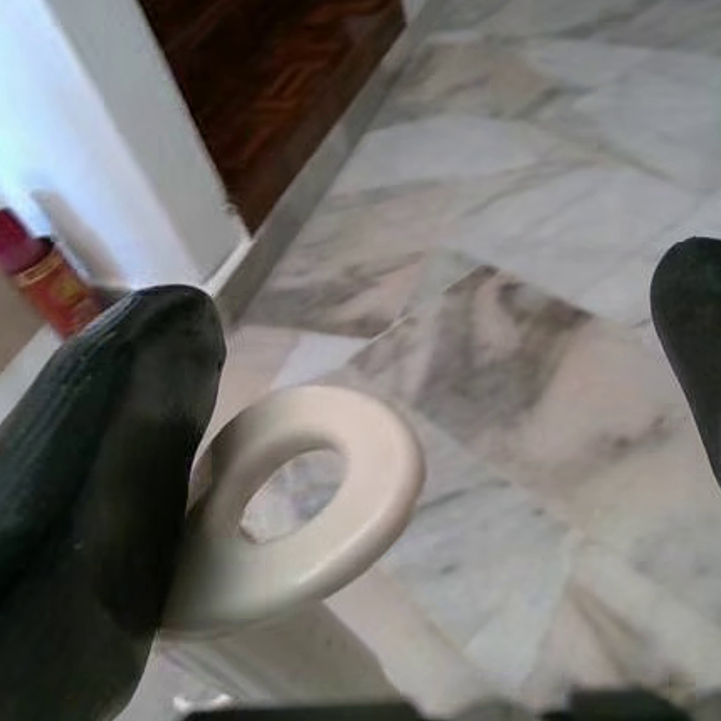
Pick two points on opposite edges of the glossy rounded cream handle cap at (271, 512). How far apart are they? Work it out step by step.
Actual span ≈ 2.4 cm
Edges: (208, 495), (389, 546)
Apparent span = √((389 - 208)² + (546 - 495)²) = 188 px
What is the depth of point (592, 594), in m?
0.80
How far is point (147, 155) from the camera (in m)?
1.03
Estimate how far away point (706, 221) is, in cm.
114.7
